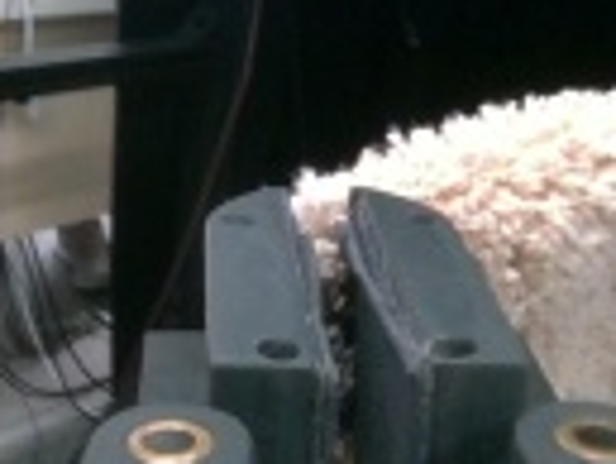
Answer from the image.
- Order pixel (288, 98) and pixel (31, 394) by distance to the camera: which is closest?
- Pixel (288, 98).
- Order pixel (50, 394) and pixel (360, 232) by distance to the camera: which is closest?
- Pixel (360, 232).
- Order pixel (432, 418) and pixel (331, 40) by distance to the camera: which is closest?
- Pixel (432, 418).
